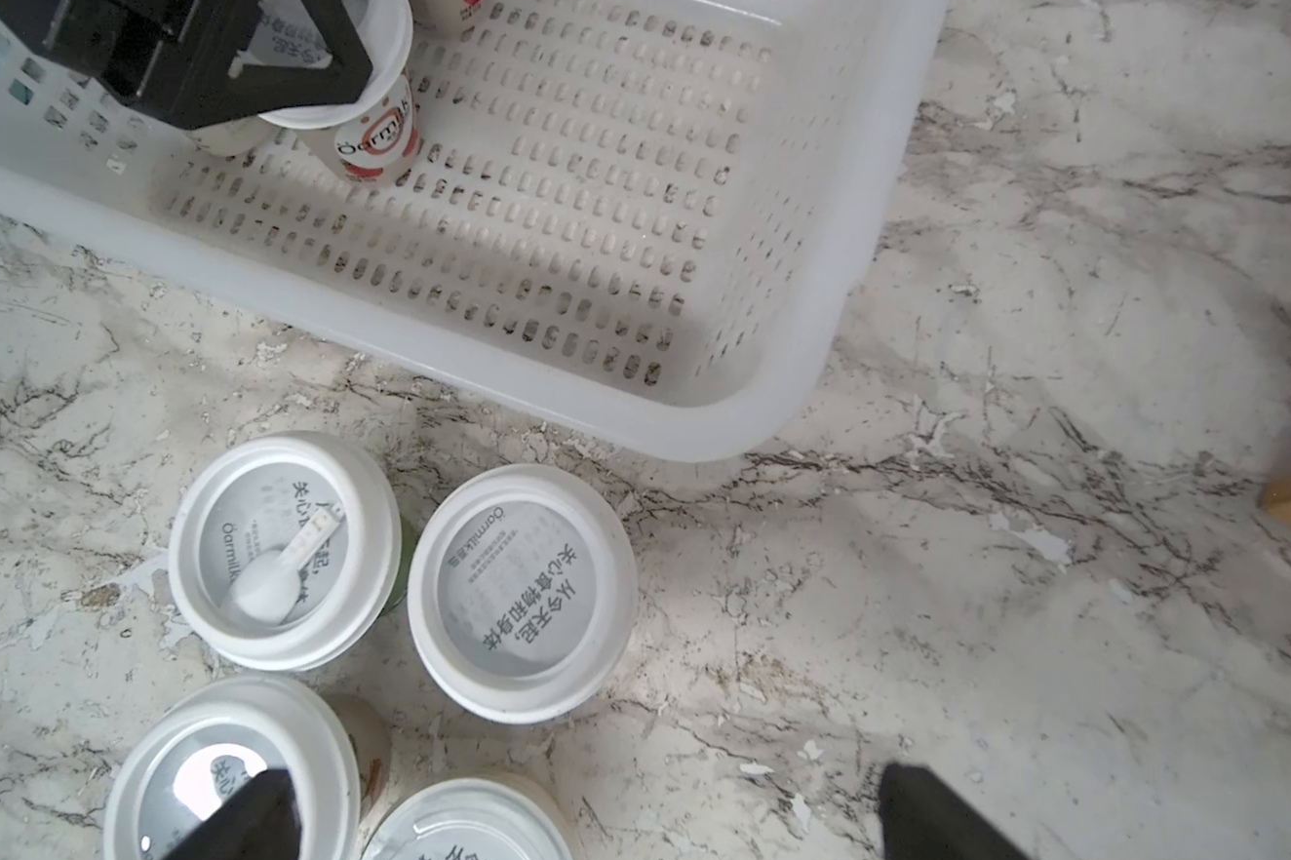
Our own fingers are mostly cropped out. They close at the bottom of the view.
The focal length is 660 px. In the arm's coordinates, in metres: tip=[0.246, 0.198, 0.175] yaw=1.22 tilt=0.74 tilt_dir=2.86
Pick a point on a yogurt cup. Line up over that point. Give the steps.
Yogurt cup: at (380, 130)
Where the gripper would land: (603, 705)
Error right in the picture ≈ -0.090 m
Error up in the picture ≈ 0.212 m
Picture right, in the arm's axes = (cos(yaw), sin(yaw)) = (cos(1.22), sin(1.22)) = (0.344, 0.939)
Picture up, in the arm's axes = (-sin(yaw), cos(yaw)) = (-0.939, 0.344)
Move = error right * picture right + error up * picture up = -0.090 * (0.344, 0.939) + 0.212 * (-0.939, 0.344) = (-0.230, -0.012) m
Target = tip + move = (0.246, 0.198) + (-0.230, -0.012) = (0.016, 0.186) m
Distance to move = sqrt((-0.230)^2 + (-0.012)^2) = 0.230 m
Already lined up (within 0.02 m)? 0.230 >= 0.02, so no
